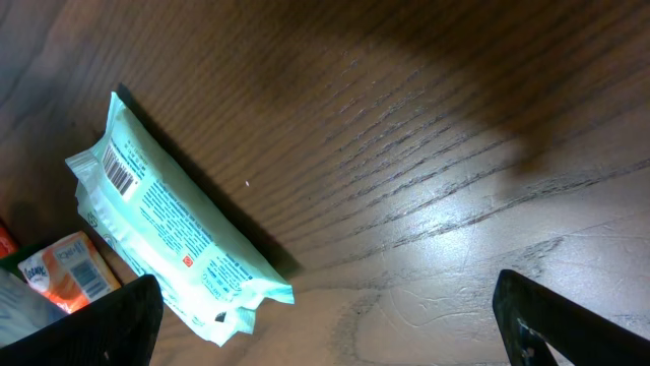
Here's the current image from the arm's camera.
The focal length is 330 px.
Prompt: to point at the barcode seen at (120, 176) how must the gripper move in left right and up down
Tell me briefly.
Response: Shift it 0.101 m left and 0.006 m up.

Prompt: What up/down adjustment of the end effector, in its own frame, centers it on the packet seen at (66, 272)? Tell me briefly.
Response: Go 0.076 m down.

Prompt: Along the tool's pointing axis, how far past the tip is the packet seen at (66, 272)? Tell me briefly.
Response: 0.102 m more.

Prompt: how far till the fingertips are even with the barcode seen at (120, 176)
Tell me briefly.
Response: Something like 0.077 m.

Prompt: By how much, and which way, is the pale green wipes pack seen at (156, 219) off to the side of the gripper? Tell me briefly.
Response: Maybe 0.082 m left.

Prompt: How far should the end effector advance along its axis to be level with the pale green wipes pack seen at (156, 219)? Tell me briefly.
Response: About 0.067 m.

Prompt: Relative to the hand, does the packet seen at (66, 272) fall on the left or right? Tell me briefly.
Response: left

